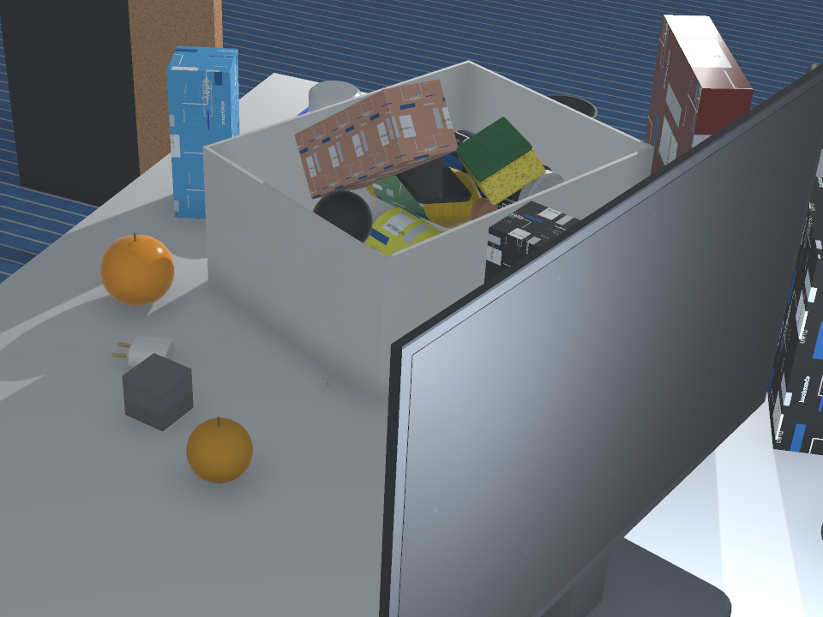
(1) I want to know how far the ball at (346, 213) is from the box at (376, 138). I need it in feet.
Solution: Around 0.4 feet, point to point.
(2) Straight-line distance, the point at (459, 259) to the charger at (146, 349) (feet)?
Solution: Just about 1.1 feet.
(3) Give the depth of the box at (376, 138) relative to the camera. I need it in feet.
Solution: Roughly 4.6 feet.
